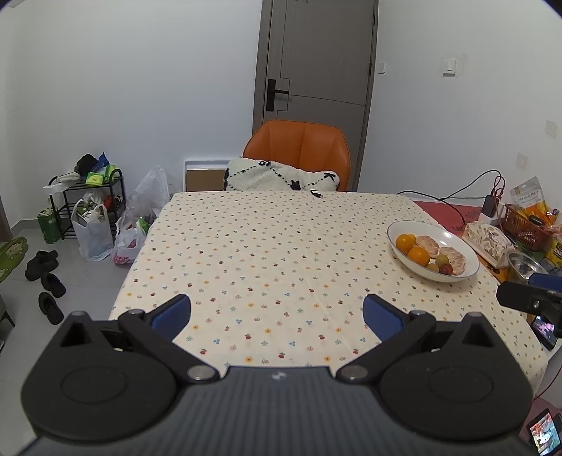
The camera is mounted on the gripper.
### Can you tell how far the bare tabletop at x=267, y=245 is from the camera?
The depth is 47.7 cm.

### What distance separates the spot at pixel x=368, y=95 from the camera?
174.4 cm from the camera.

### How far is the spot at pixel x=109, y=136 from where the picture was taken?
Close to 155.6 cm.

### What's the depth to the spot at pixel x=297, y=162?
Looks like 117.2 cm.

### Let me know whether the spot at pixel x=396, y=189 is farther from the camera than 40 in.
Yes.

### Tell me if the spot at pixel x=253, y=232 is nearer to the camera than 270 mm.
No.

